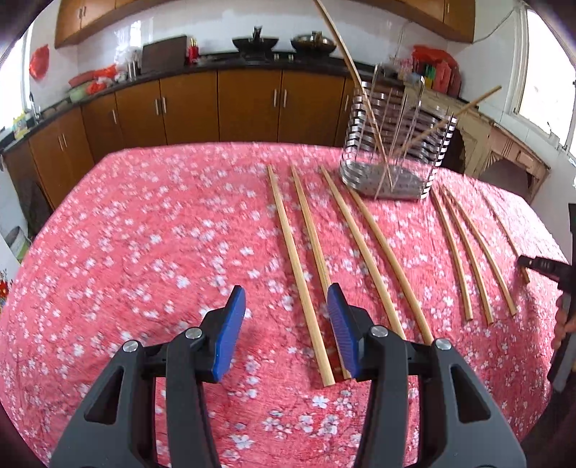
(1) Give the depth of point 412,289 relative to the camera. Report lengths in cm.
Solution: 16.2 cm
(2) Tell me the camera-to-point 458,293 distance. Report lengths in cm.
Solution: 16.6 cm
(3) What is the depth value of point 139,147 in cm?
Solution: 121.6 cm
